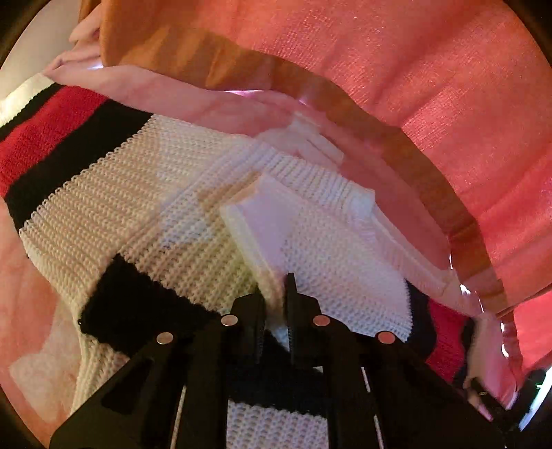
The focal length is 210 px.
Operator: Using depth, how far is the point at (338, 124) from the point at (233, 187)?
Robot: 0.186 metres
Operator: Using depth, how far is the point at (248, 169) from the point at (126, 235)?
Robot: 0.094 metres
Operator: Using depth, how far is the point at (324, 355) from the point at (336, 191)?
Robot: 0.138 metres
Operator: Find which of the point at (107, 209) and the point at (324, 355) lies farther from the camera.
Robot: the point at (107, 209)
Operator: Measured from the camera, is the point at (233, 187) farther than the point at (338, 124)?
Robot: no
